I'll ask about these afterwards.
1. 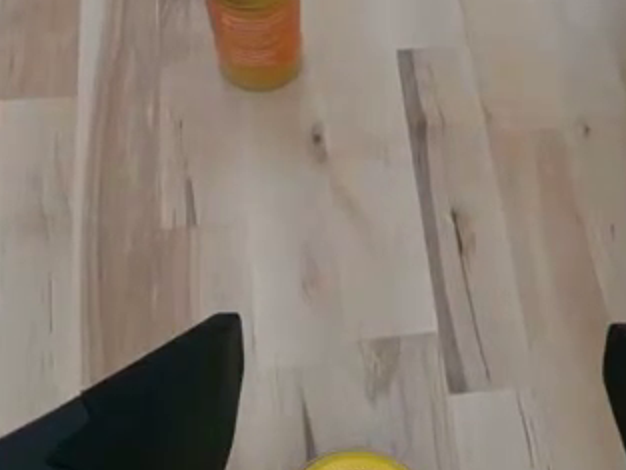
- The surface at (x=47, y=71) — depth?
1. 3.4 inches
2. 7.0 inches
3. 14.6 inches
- 3
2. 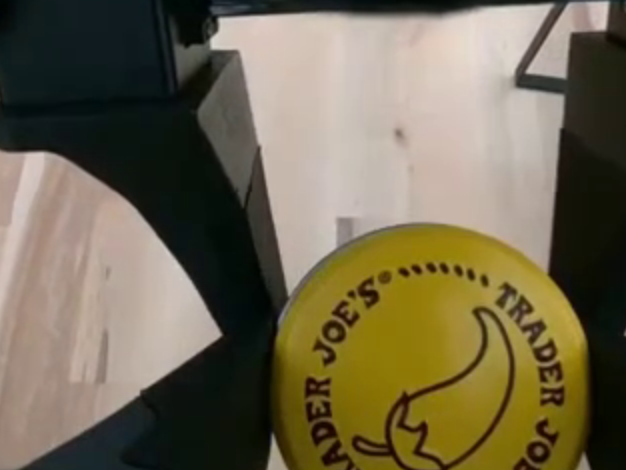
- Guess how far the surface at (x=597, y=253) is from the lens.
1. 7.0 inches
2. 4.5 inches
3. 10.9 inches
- 2
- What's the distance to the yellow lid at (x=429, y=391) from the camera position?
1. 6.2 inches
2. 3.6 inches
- 2
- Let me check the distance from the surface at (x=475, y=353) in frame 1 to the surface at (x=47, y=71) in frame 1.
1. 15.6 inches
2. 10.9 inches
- 2
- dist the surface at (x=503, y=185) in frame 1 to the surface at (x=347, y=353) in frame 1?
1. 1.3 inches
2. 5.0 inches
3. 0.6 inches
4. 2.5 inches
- 2
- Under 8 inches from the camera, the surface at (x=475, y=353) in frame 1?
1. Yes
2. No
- 2
